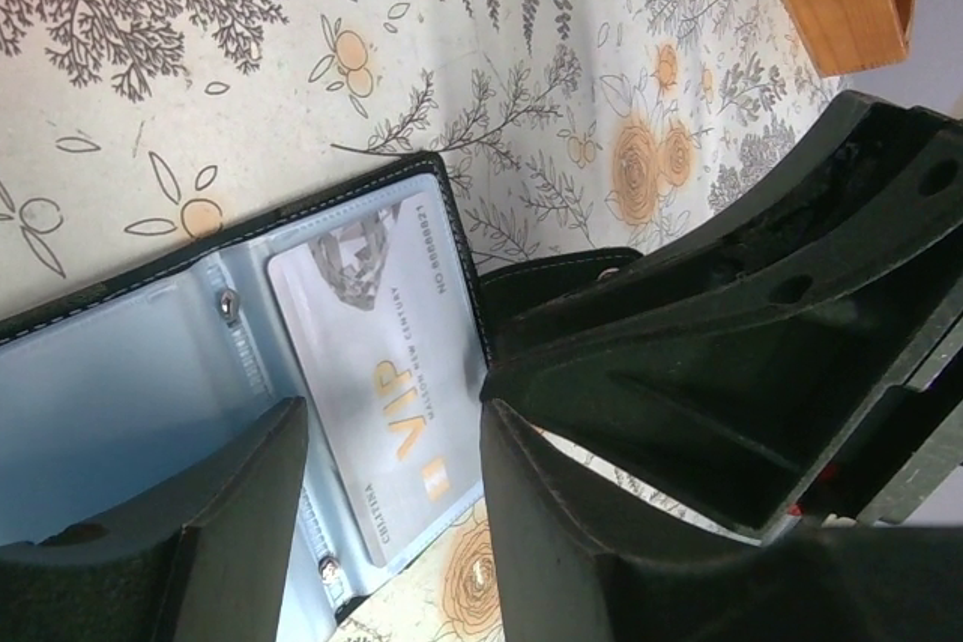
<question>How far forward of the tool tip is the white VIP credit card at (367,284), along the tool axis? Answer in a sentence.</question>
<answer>Depth-wise, along the approach, the white VIP credit card lies in front of the fingers by 3.0 cm.</answer>
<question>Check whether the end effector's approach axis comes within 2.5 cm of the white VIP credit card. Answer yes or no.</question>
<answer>yes</answer>
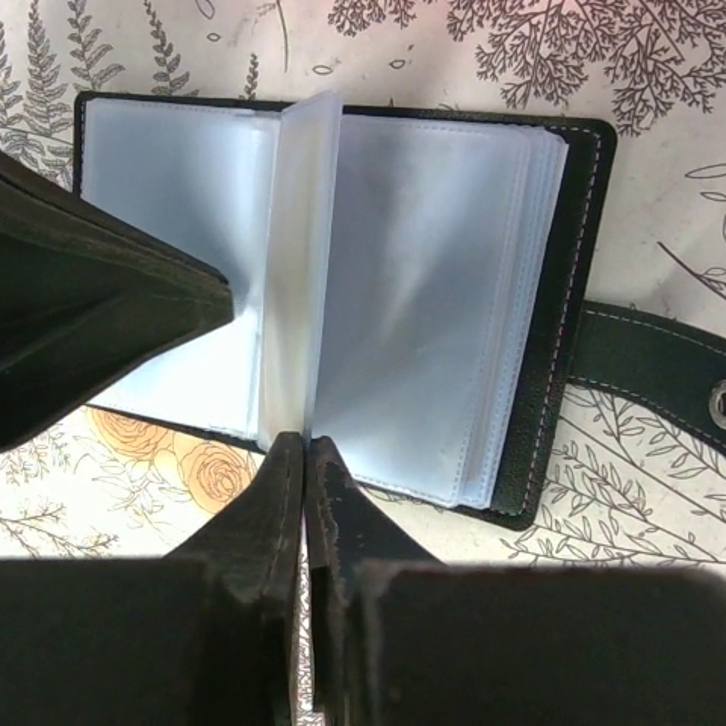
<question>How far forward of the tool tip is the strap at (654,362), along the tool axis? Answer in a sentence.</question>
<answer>Depth-wise, along the approach, the strap at (654,362) lies in front of the fingers by 1.8 cm.</answer>
